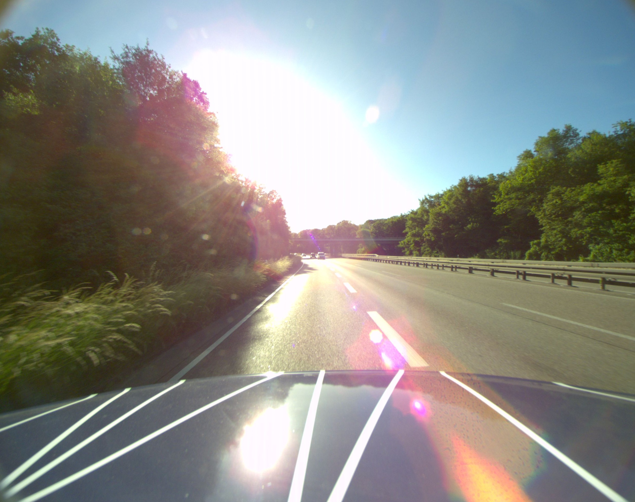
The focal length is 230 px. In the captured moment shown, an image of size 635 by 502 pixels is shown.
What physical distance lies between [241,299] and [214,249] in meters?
9.94

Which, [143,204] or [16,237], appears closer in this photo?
[16,237]

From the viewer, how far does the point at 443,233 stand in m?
43.1

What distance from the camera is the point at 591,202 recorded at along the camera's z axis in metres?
22.4

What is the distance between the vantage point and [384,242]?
3116 inches

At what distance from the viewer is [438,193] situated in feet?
175

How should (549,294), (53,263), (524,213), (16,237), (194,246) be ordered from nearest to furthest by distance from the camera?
(16,237) < (53,263) < (549,294) < (194,246) < (524,213)

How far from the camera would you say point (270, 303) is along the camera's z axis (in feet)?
26.6

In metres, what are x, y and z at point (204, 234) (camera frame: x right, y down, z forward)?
(-7.35, -1.03, 15.43)

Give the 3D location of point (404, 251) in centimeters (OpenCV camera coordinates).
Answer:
(2572, 17, 6821)

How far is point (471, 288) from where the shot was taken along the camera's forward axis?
9.35m

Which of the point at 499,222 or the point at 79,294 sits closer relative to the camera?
the point at 79,294

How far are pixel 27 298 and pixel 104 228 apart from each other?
2.80 meters

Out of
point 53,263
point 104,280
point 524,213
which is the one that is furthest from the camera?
point 524,213

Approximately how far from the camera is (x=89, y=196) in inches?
314

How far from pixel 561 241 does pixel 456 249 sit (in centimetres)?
2118

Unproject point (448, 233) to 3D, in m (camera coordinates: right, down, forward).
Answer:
(24.85, -3.22, 43.31)

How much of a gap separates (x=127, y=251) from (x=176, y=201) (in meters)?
3.77

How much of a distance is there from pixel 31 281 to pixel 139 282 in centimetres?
283

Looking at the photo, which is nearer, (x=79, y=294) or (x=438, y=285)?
(x=79, y=294)

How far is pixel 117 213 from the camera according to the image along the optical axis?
8667 mm

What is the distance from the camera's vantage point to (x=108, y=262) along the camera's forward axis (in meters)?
7.27

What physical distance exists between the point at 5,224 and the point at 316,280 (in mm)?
11700
